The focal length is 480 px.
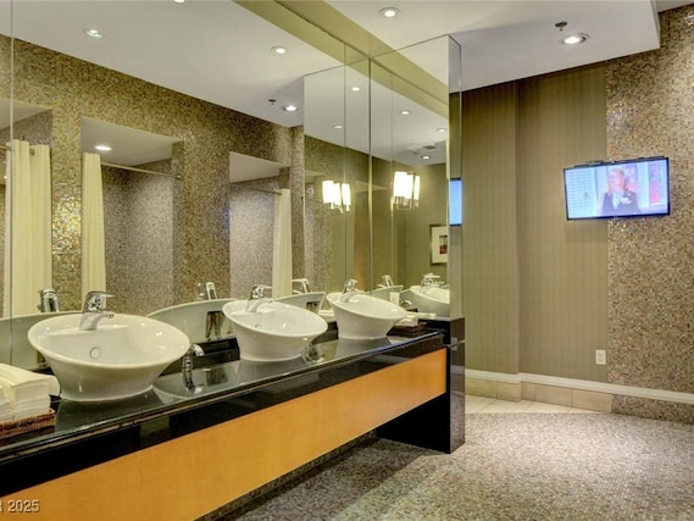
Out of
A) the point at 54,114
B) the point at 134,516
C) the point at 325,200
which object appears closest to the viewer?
the point at 134,516

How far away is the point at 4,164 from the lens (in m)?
1.74

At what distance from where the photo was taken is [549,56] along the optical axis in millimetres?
3522

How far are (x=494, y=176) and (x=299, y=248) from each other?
2.25 metres

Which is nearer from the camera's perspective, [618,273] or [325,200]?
[325,200]

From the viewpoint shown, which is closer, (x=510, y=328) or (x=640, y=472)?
(x=640, y=472)

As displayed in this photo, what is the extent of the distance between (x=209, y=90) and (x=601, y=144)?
3100mm

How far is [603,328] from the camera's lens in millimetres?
3882

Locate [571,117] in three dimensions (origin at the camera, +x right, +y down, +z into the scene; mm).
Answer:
(1890, -1202, 4024)

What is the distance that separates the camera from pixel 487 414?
3902 mm

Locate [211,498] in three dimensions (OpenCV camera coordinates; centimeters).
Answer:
(-47, 82, 169)

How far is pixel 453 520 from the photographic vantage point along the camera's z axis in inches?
91.5

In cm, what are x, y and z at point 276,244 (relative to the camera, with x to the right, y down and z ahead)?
(-41, -9, 280)

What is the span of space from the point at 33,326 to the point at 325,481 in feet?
5.80

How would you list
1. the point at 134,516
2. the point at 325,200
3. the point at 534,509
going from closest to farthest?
the point at 134,516 < the point at 534,509 < the point at 325,200

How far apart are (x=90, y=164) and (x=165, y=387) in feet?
3.18

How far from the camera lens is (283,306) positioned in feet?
8.39

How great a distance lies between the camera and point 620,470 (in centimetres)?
281

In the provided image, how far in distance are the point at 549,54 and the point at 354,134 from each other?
154cm

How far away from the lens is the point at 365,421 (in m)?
2.44

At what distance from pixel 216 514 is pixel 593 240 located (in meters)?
3.38

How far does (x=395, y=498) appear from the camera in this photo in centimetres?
256
